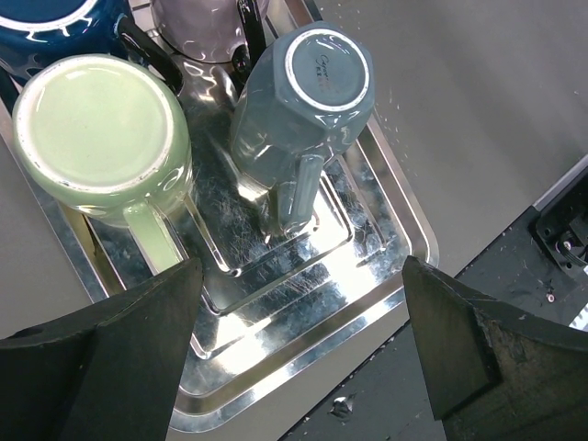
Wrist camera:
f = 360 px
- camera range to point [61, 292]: 24.3 cm
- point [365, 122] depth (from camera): 20.7 cm
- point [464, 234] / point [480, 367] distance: 27.7 cm
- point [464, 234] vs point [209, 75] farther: point [464, 234]
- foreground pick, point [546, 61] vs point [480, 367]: point [480, 367]
